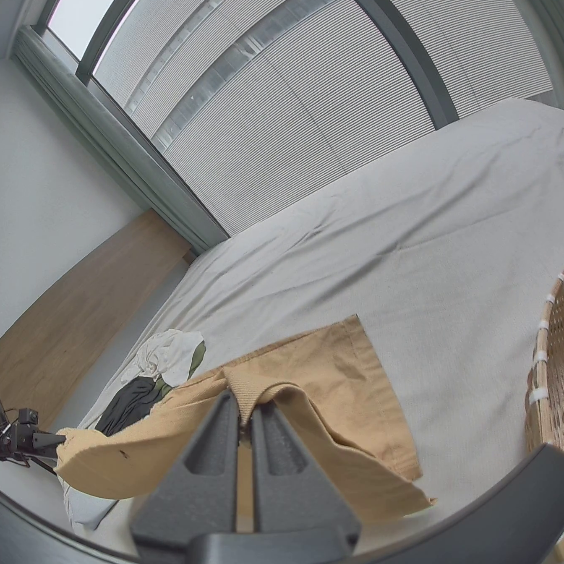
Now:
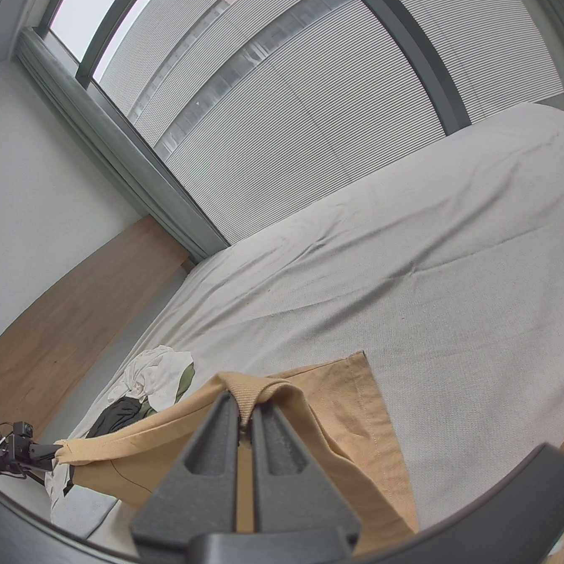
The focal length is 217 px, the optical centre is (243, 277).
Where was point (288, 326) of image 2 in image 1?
[291, 300]
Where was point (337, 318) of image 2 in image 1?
[333, 290]
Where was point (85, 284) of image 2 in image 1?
[92, 276]
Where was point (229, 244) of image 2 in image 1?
[229, 235]
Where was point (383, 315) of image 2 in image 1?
[372, 285]
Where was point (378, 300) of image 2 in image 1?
[368, 274]
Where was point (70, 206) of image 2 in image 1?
[74, 201]
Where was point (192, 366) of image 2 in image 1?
[203, 343]
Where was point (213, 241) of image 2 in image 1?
[214, 233]
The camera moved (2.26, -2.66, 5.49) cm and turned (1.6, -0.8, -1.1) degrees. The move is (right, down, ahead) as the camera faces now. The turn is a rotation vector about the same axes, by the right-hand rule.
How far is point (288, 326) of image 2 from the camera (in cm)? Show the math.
Match in image 1: (291, 300)
Lens distortion: small
Without the rotation = (291, 300) rotated by (-1.6, 0.8, 1.1) degrees = (294, 307)
Parallax in y = 307 - 326 = -19 px
Pixels from centre = 307 - 277 = 30 px
Depth = (focal length * move down - pixels from centre * move ahead) / parallax = (217 * (-2.66) - 30 * 5.49) / (-19) = (-577.22 - 164.7) / (-19) = -741.92 / (-19) = 39.0 cm
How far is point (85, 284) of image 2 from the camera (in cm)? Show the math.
Match in image 1: (92, 276)
Lens distortion: too large to triangulate
Estimated depth ≈ 92.6 cm
